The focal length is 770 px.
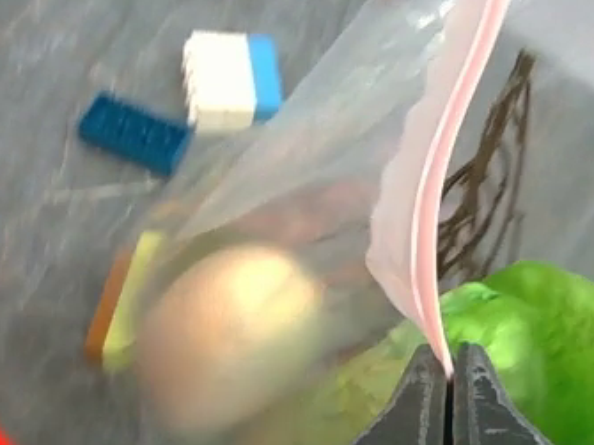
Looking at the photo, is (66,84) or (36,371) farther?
(66,84)

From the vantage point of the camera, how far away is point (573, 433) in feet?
0.58

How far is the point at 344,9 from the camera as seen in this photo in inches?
26.32

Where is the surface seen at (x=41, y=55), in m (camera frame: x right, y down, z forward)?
(-0.171, -0.114, 0.583)

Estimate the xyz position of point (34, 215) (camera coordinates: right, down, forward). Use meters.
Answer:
(-0.159, -0.003, 0.521)

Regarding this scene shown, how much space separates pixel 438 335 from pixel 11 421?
14.88 inches

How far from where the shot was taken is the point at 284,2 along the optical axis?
2.155 feet

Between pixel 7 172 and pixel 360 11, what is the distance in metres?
0.31

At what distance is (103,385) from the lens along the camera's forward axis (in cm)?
47.4

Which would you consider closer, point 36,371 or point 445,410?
point 445,410

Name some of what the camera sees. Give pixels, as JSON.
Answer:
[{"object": "pink zipper", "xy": [445, 98]}]

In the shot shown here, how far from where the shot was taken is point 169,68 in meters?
0.60

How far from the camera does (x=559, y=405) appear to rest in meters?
0.18

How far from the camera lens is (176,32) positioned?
0.62m

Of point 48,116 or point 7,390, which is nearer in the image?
point 7,390

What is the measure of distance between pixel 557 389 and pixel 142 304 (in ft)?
1.07

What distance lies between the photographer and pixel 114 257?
1.690ft

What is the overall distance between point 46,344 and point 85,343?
0.04 metres
